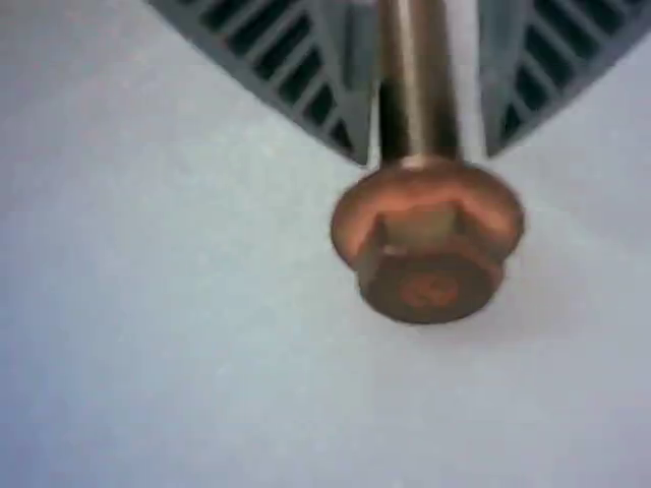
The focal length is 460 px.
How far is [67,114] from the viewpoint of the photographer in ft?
0.38

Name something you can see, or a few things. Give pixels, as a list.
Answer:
- single bolt (426, 245)
